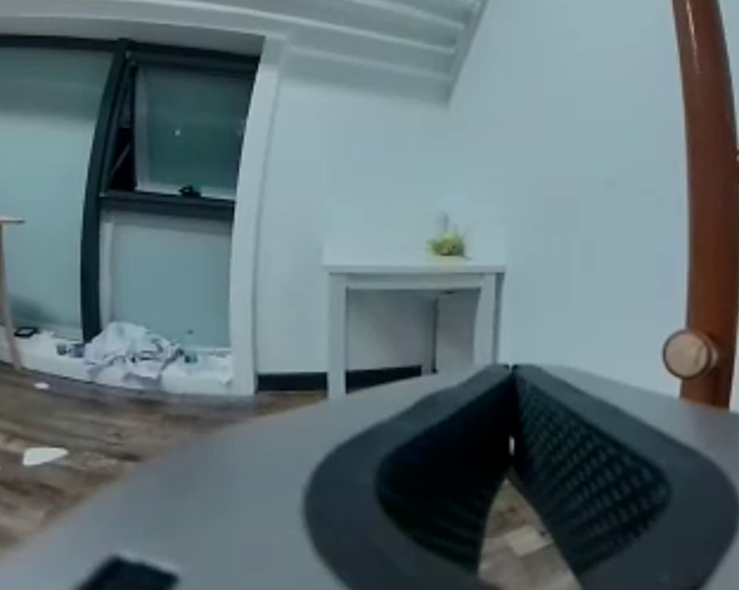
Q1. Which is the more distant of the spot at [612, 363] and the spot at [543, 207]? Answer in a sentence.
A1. Of the pair the spot at [612, 363] and the spot at [543, 207], the one farther out is the spot at [543, 207].

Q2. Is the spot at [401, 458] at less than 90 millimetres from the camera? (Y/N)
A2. Y.

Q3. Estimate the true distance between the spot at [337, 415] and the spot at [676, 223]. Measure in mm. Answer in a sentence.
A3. A string stretched from the spot at [337, 415] to the spot at [676, 223] would measure 695 millimetres.

